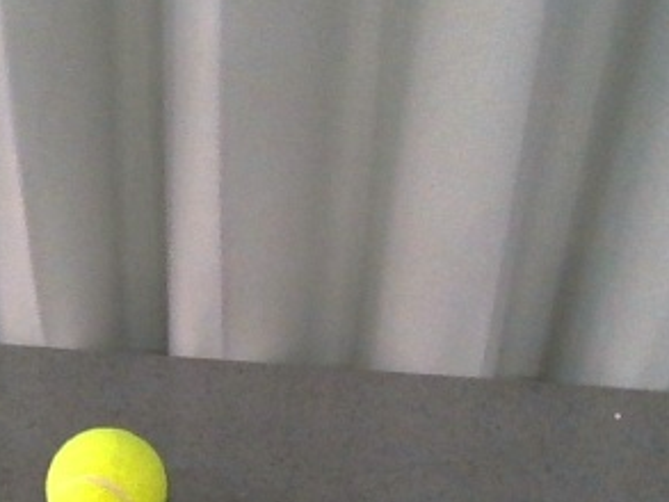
> Find the depth of point <414, 1>. Tell me briefly.
Estimated at 0.622 metres.
> Which is the far one, point <387, 284> or point <26, 414>? Answer in a sentence.
The more distant is point <387, 284>.
> Ranking point <544, 254> and point <275, 21> by distance from the camera, which comes out farther? Answer in a sentence.
Point <544, 254> is more distant.
> What is the distance between the camera and point <665, 208>? Answer in a sentence.
It's roughly 0.674 metres from the lens.
> At what distance from the camera does point <437, 446> appear? Tell me briefly.
About 0.626 metres from the camera.
